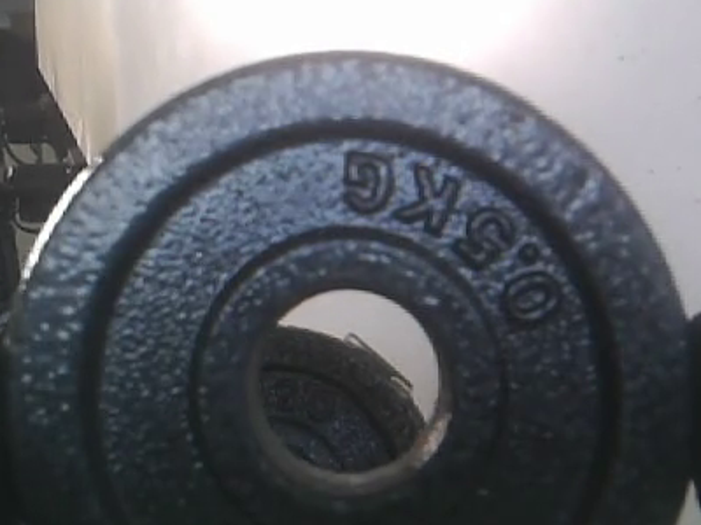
[request] Distance of point 183,496 from the lens? A rough figure will do. Tell me briefly.
[reply] Along the camera's viewing axis, point 183,496 is 93 millimeters out.
[request] Could you estimate how far point 283,146 is from the camera? A rough figure will do. Tell me briefly.
[reply] The camera's distance to point 283,146 comes out to 90 millimeters.
[request] Taking point 244,499 as the reference, how far behind it is point 698,305 in depth? A rough figure will do. Use a full sentence.
[reply] The depth of point 698,305 exceeds that of point 244,499 by 132 millimeters.
